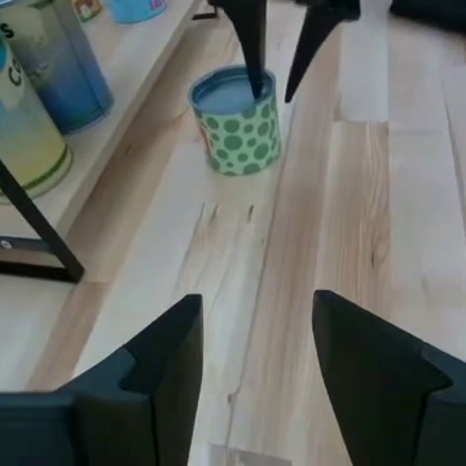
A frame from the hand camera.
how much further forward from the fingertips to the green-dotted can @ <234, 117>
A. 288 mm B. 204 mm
B
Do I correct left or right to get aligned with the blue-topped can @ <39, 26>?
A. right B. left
B
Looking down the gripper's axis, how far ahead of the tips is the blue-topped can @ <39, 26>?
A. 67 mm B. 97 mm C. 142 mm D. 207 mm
D
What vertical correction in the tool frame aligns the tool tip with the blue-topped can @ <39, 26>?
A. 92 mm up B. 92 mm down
A
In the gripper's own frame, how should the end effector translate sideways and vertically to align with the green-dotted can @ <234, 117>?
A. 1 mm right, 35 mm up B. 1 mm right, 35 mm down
A
